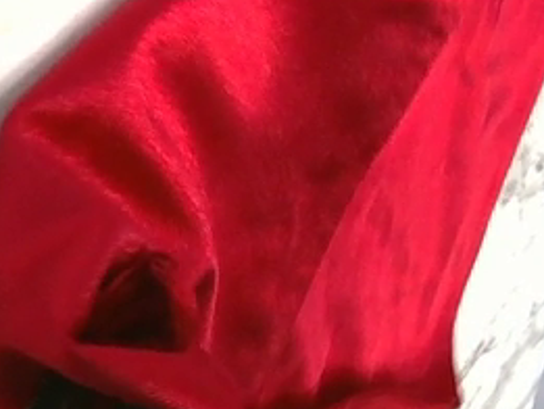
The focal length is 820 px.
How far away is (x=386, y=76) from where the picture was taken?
0.204 m

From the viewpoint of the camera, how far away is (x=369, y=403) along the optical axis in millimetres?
285

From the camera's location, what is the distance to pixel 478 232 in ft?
1.077

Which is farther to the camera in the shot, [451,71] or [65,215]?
[451,71]

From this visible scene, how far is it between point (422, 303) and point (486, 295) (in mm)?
121

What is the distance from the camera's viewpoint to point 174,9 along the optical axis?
0.478 feet

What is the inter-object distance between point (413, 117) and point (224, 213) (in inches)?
3.28

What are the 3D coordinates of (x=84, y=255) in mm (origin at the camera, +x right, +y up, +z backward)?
(-31, -9, -134)

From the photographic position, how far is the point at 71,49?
0.437 ft

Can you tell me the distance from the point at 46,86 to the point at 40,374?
47 millimetres

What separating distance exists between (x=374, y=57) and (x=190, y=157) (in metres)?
0.060

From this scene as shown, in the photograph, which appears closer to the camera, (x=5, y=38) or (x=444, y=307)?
(x=5, y=38)

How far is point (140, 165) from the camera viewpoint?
14.7 centimetres

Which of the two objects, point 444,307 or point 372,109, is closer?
point 372,109

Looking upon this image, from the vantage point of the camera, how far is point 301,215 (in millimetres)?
200

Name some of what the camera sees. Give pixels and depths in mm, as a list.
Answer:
- cloth (297, 186): 195 mm

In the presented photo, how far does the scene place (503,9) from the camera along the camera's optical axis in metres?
0.274

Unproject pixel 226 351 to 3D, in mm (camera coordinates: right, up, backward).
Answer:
(-11, -35, -194)
